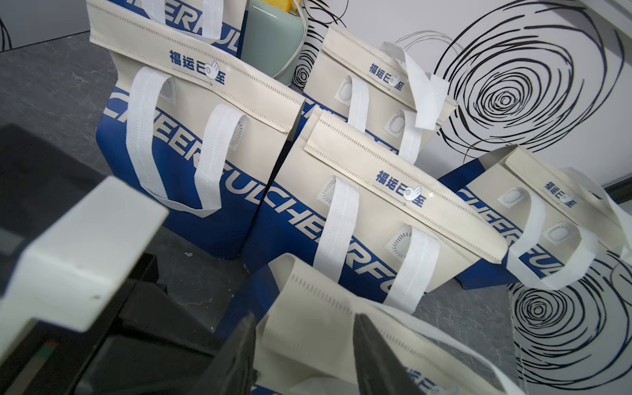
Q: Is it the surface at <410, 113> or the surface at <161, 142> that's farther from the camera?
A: the surface at <410, 113>
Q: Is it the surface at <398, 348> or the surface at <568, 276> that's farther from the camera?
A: the surface at <568, 276>
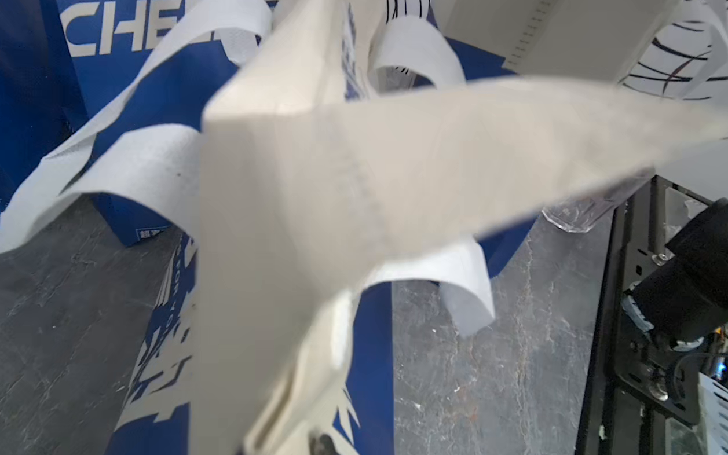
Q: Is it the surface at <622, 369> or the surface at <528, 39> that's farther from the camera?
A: the surface at <622, 369>
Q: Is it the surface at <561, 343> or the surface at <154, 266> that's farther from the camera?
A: the surface at <561, 343>
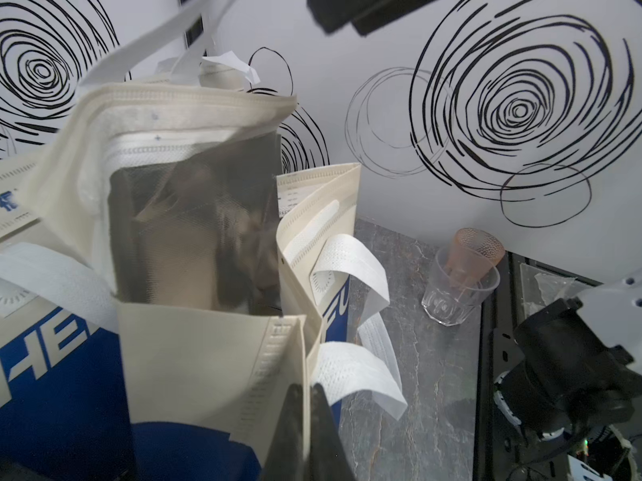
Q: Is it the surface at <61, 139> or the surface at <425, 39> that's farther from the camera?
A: the surface at <425, 39>
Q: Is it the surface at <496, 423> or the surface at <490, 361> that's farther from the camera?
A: the surface at <490, 361>
